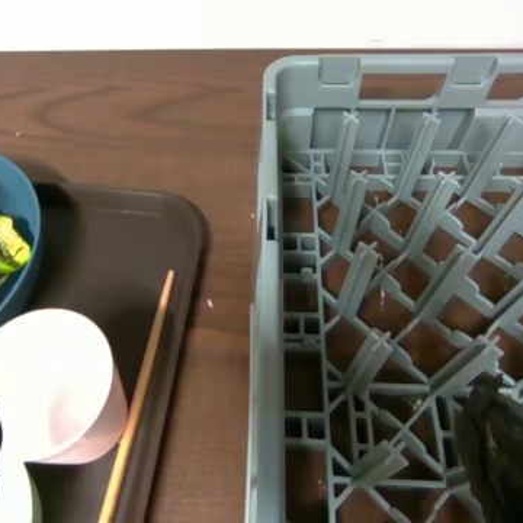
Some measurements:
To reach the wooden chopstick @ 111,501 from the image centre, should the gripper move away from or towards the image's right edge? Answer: away from
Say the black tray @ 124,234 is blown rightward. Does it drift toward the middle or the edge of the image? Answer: the middle
